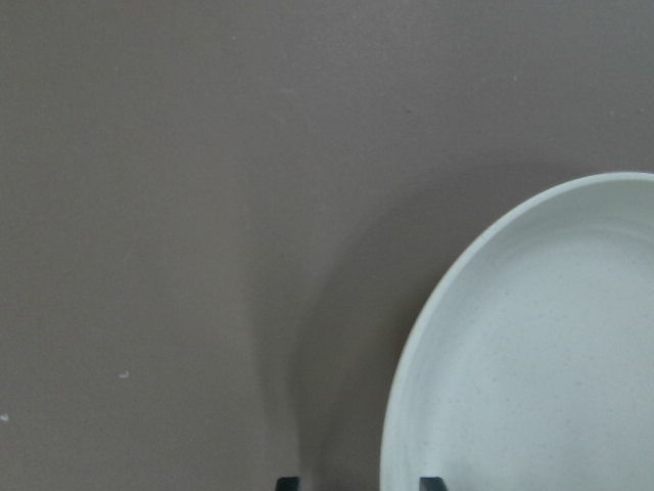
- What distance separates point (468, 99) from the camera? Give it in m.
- around 0.189 m
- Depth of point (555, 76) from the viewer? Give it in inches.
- around 7.9 in
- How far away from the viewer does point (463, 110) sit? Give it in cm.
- around 18.8 cm
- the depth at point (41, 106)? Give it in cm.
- around 15.1 cm
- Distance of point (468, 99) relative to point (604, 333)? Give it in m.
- around 0.111 m
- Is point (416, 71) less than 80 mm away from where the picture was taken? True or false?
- false
